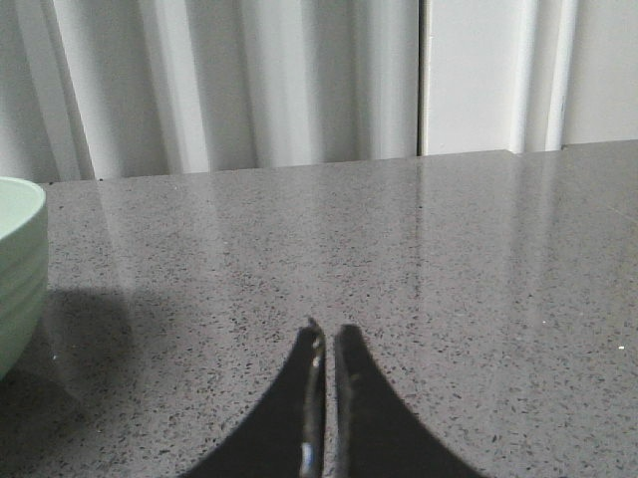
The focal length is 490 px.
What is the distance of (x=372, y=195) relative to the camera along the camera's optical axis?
531 millimetres

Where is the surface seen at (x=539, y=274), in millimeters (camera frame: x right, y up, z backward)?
(154, -32, -348)

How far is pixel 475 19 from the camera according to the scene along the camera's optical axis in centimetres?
60.9

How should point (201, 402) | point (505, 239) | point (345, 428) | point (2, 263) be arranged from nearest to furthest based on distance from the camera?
1. point (345, 428)
2. point (2, 263)
3. point (201, 402)
4. point (505, 239)

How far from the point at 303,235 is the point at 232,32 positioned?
33.7 centimetres

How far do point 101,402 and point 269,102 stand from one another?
1.599 feet

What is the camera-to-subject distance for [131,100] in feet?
2.14

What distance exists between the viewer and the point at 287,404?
0.262 ft

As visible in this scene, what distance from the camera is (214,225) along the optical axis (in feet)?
1.56

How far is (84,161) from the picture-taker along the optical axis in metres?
0.68

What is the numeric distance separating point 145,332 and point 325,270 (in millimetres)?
135

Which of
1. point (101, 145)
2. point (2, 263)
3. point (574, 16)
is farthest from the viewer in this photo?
point (101, 145)

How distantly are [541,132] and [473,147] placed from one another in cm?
8.9

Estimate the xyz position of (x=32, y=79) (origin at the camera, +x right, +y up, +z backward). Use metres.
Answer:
(-0.382, 0.197, -0.648)

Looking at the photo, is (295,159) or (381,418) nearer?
(381,418)

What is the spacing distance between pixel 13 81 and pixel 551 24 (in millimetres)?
683

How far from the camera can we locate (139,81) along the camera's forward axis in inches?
25.46

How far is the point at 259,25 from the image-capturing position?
624 mm

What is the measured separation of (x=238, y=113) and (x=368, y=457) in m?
0.64

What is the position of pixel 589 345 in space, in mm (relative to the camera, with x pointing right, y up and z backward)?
(146, -64, -270)

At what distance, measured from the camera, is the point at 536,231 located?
417 mm

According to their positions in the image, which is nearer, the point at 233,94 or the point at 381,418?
the point at 381,418

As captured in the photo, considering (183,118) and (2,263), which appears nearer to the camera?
(2,263)
